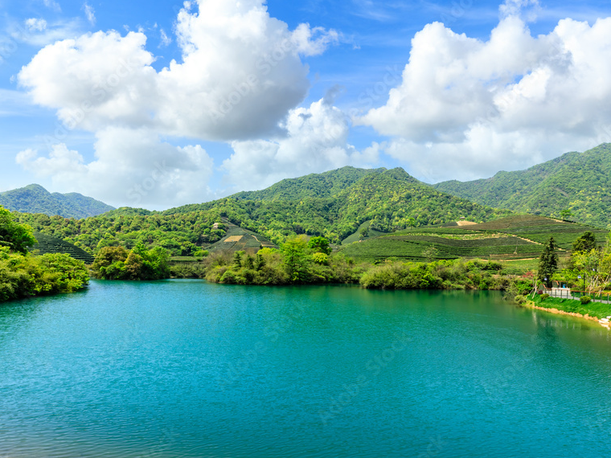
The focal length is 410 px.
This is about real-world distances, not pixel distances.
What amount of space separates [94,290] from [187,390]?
57.9 meters

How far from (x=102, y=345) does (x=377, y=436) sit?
65.9 ft

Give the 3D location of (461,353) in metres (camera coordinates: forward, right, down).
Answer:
(27.23, 10.39, 8.31)

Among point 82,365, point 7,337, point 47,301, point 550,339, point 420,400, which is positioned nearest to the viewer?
point 420,400

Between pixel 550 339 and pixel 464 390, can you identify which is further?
pixel 550 339

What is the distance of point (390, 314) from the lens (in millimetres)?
44646

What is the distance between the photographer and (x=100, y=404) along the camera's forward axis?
16.4 metres

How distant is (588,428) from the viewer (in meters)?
15.5

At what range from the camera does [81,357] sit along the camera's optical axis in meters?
23.5

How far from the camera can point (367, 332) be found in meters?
33.9

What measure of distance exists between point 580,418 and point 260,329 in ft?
75.5

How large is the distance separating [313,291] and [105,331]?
45.6m

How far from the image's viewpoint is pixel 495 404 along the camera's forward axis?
58.6 feet

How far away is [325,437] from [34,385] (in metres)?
13.8

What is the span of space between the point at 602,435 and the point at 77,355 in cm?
2593

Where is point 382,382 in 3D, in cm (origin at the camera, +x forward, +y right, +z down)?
(2059, 387, 781)

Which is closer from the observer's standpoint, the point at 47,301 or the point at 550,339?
the point at 550,339

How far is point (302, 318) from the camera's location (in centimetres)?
4043

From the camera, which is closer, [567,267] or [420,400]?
[420,400]

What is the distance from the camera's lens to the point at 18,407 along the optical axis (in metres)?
15.7

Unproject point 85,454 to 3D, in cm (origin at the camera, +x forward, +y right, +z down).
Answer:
(1208, -660, 678)

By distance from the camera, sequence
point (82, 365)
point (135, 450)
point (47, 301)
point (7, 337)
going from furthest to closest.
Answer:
point (47, 301), point (7, 337), point (82, 365), point (135, 450)

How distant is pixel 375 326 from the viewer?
36.7m
